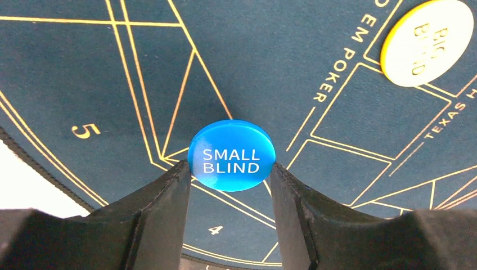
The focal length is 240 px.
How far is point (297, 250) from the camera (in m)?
0.09
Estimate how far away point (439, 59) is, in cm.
14.9
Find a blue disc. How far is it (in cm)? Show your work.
Position in the image: (230, 156)
Endpoints: (188, 155), (275, 155)
Span in the image = 275 − 188 = 87 px
Physical span ≈ 4.9 cm
Distance = focal length × physical span / span in the image = 240 × 4.9 / 87 = 13.5 cm
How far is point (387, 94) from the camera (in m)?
0.17
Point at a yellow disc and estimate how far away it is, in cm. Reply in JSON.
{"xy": [428, 39], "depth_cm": 14.1}
